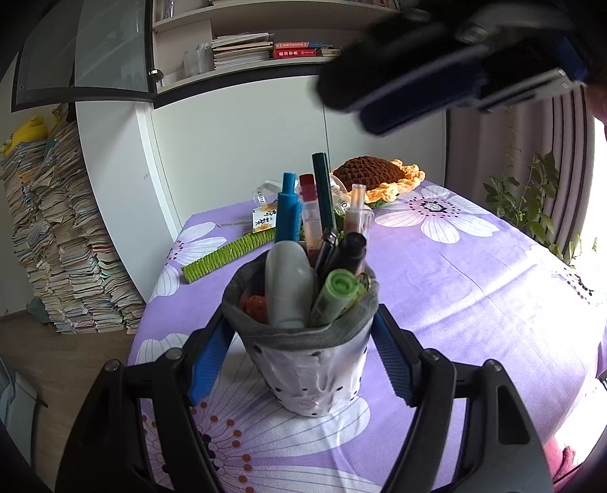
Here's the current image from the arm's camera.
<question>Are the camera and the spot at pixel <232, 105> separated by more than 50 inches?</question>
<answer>no</answer>
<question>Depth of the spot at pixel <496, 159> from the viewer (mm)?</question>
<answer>~596 millimeters</answer>
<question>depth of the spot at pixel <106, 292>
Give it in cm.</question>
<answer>~72.6 centimeters</answer>
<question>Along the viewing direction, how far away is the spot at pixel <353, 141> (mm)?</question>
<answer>~698 millimeters</answer>
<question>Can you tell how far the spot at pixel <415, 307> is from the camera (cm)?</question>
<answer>~19.9 centimeters</answer>
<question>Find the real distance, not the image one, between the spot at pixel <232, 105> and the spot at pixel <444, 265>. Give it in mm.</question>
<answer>~645 millimeters</answer>
